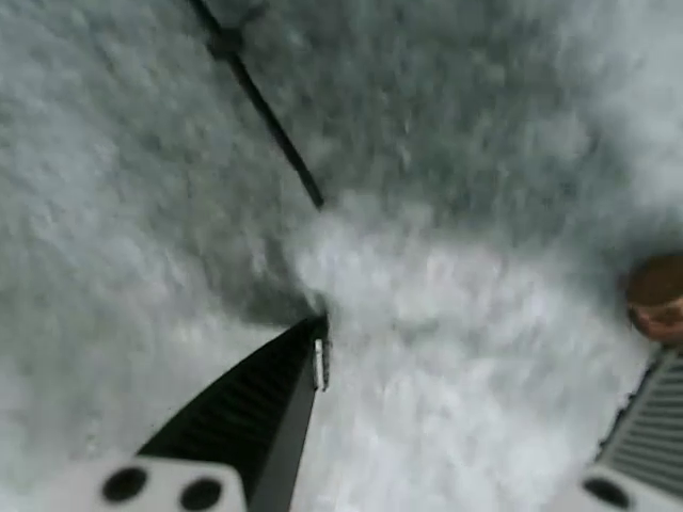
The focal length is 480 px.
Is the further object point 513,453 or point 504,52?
point 513,453

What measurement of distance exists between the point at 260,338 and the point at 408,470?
63 millimetres

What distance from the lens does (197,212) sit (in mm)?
119

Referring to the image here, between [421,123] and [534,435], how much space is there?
9.6cm

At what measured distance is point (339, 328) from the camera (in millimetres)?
129

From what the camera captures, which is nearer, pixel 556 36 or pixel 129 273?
pixel 556 36

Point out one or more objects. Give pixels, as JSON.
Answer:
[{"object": "thin black cable", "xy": [268, 118]}]

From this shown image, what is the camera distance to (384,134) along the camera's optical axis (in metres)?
0.11

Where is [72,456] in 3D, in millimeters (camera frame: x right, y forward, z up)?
(-85, 153, -63)

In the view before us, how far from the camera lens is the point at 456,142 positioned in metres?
0.11

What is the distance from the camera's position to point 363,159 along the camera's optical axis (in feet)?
0.36

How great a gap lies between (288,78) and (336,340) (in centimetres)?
6.8

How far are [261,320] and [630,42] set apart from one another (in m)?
0.10

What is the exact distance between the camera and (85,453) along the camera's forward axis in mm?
152

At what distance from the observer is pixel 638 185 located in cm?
10.9

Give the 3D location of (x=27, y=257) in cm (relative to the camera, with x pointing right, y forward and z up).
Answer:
(-8.1, 12.6, 0.0)

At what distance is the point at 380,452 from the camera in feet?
0.48

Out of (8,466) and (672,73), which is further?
(8,466)
